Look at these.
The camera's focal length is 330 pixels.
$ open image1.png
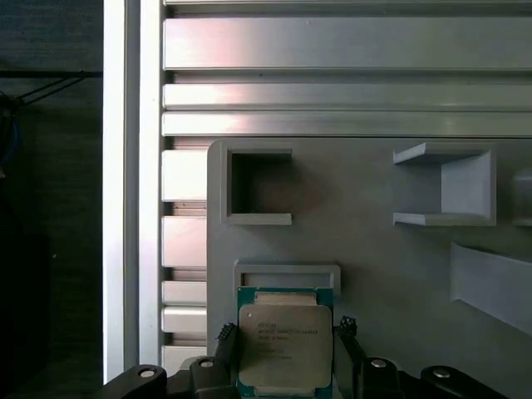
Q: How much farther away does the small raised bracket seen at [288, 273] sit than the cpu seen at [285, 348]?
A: About 2.8 cm
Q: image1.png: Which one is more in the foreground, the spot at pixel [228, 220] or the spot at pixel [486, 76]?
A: The spot at pixel [228, 220]
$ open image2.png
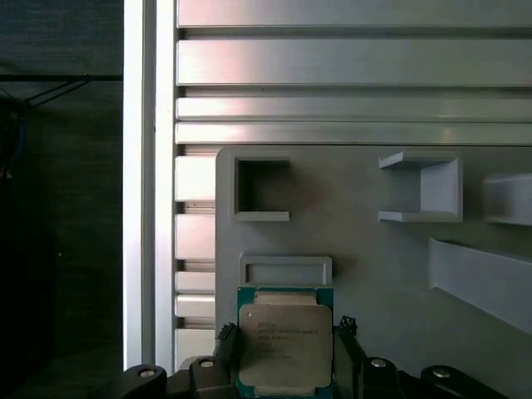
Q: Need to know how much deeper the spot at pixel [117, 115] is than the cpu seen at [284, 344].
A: About 93.0 cm
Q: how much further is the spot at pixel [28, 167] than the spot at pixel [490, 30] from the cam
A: About 87.8 cm
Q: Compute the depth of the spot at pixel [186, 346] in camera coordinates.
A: About 22.8 cm
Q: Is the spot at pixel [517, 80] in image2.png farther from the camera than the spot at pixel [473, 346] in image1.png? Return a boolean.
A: True
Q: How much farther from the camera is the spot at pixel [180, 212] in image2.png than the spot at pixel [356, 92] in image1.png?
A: 3.5 cm
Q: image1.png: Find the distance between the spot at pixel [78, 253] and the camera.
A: About 106.0 cm
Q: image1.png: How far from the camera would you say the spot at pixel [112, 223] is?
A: About 20.1 cm
